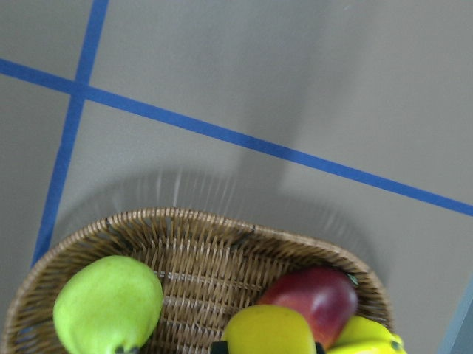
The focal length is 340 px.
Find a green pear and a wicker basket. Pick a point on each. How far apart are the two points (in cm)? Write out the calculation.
Green pear: at (107, 307), depth ≈ 21.4 cm
Wicker basket: at (214, 262), depth ≈ 28.8 cm
Gap across the image ≈ 6.3 cm
Depth gap = 28.8 - 21.4 = 7.4 cm
Total distance = √(gap across the image² + depth gap²) = √(6.3² + 7.4²) = 9.7 cm
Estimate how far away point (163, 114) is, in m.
0.26
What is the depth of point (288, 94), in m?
0.28
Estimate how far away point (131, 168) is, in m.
0.27
